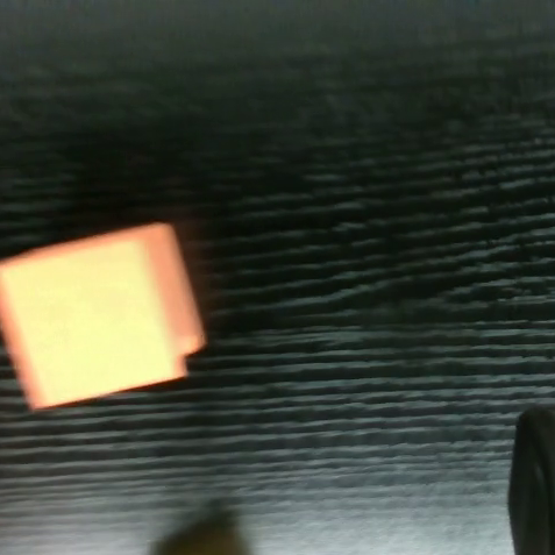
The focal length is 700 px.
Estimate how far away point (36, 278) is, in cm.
17.0
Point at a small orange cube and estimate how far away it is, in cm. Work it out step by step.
Location: (95, 313)
Endpoints: (77, 241), (112, 391)
Span in the image = √((112 - 77)² + (391 - 241)²) = 154 px
Real span ≈ 3.8 cm
Depth = focal length × real span / span in the image = 700 × 3.8 / 154 = 17.3 cm
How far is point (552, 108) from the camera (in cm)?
21.4
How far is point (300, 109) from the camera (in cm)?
21.1
